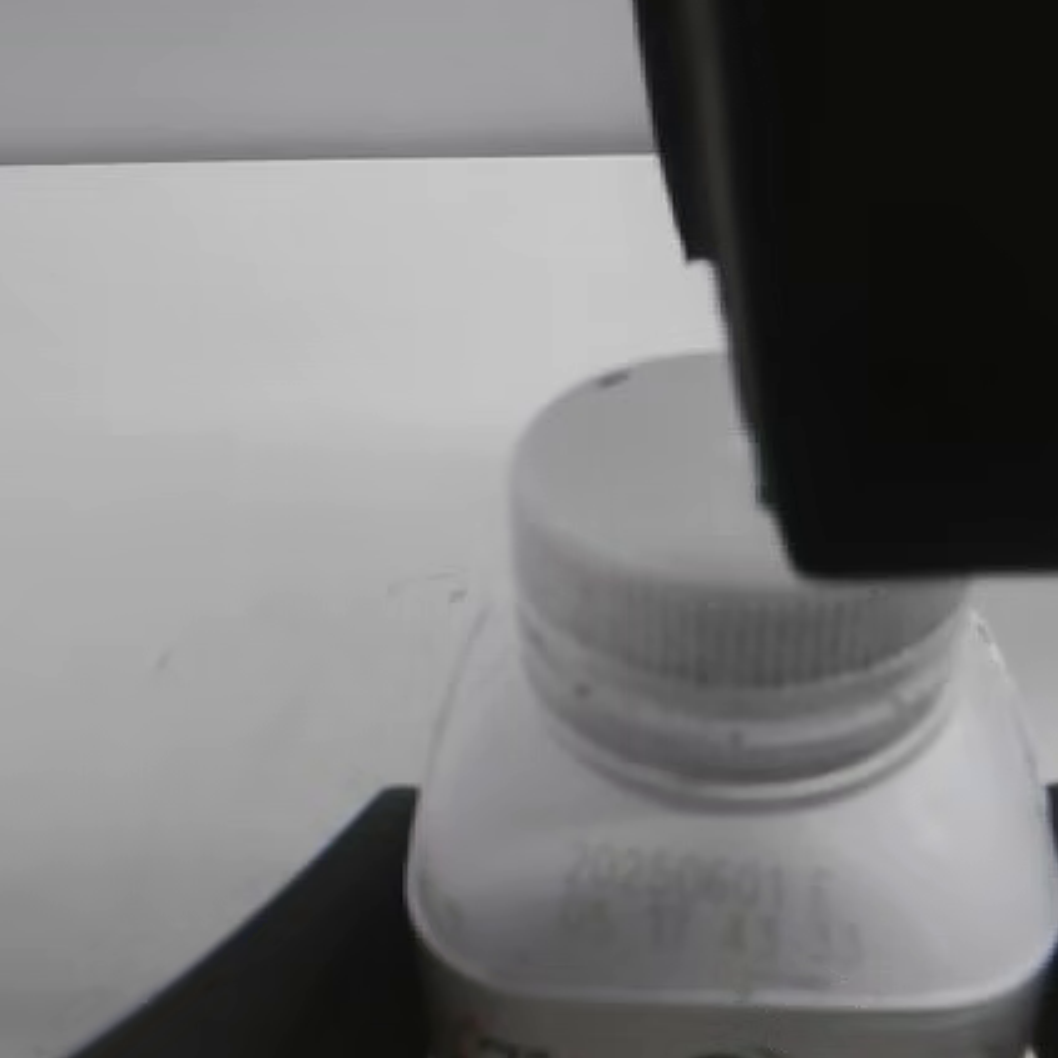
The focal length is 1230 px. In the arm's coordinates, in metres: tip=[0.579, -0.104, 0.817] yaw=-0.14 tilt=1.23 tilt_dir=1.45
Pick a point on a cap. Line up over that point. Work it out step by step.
Cap: pixel (656, 551)
Where the gripper would land: (736, 885)
Error right in the picture ≈ -0.005 m
Error up in the picture ≈ -0.001 m
Picture right, in the arm's axes = (cos(yaw), sin(yaw)) = (cos(-0.14), sin(-0.14)) = (0.990, -0.140)
Picture up, in the arm's axes = (-sin(yaw), cos(yaw)) = (0.140, 0.990)
Move = error right × picture right + error up × picture up = -0.005 × (0.990, -0.140) + (-0.001) × (0.140, 0.990) = (-0.005, 0.000) m
Goal = tip + move = (0.579, -0.104) + (-0.005, 0.000) = (0.574, -0.104) m
Distance to move = √((-0.005)² + 0.000²) = 0.005 m
Already lined up (within 0.02 m)? 0.005 < 0.02, so yes
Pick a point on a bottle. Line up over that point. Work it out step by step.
Bottle: pixel (731, 926)
Where the gripper would land: (736, 885)
Error right in the picture ≈ 0.000 m
Error up in the picture ≈ -0.016 m
Picture right, in the arm's axes = (cos(yaw), sin(yaw)) = (cos(-0.14), sin(-0.14)) = (0.990, -0.140)
Picture up, in the arm's axes = (-sin(yaw), cos(yaw)) = (0.140, 0.990)
Move = error right × picture right + error up × picture up = 0.000 × (0.990, -0.140) + (-0.016) × (0.140, 0.990) = (-0.002, -0.016) m
Goal = tip + move = (0.579, -0.104) + (-0.002, -0.016) = (0.577, -0.120) m
Distance to move = √((-0.002)² + (-0.016)²) = 0.016 m
Already lined up (within 0.02 m)? 0.016 < 0.02, so yes
